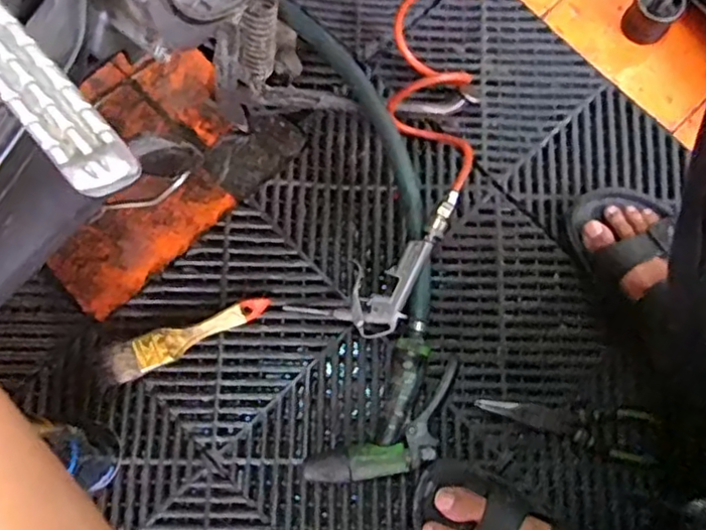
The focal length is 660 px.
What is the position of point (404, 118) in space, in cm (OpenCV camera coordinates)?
(5.5, -15.8, 71.0)

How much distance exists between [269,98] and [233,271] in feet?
0.592

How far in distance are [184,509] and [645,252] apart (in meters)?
0.514

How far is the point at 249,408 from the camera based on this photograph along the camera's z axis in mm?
649

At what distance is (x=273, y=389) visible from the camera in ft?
2.147

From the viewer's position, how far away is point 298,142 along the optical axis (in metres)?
0.714

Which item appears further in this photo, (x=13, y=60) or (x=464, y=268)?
(x=464, y=268)

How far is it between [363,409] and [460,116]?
0.333m

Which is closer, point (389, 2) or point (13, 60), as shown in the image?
point (13, 60)

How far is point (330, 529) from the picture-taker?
2.028ft

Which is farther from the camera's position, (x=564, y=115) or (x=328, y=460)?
(x=564, y=115)

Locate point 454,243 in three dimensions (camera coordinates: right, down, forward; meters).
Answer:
(0.107, -0.023, 0.698)

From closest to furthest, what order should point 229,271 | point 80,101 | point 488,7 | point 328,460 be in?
point 80,101 → point 328,460 → point 229,271 → point 488,7

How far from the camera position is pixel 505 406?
2.075ft

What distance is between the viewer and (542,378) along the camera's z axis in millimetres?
662

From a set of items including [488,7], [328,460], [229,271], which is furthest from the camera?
[488,7]

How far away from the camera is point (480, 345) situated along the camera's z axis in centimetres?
67.2

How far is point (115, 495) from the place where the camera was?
0.627 m

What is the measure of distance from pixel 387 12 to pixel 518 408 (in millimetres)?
460

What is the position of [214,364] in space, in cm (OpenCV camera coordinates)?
(-13.9, 9.9, 65.8)

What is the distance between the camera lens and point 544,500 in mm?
610

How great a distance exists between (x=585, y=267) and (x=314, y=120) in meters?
0.326

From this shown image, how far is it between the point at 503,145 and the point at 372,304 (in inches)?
9.41
